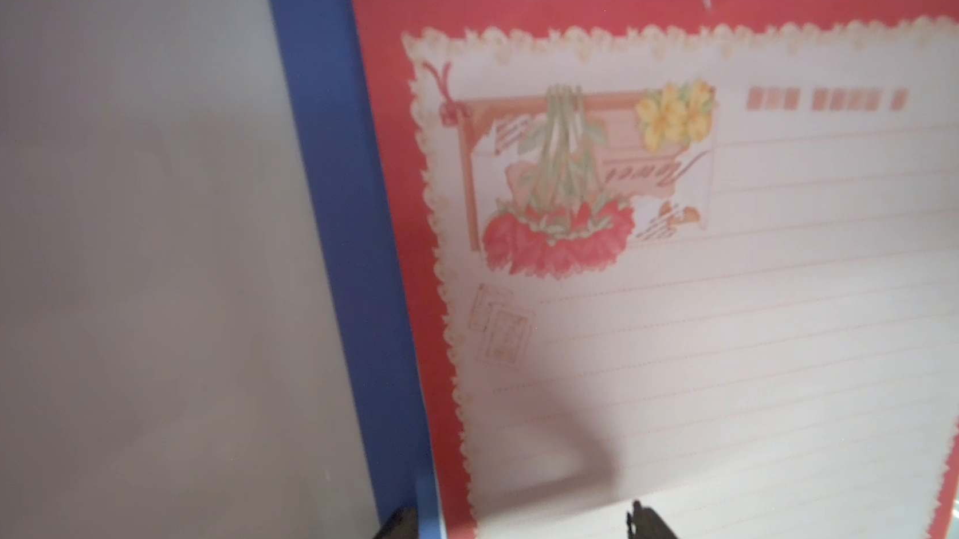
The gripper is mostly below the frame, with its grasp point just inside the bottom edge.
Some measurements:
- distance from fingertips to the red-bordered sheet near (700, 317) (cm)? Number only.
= 6.6
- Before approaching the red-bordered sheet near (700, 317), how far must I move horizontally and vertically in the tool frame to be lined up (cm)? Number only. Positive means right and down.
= (4.4, -4.4)
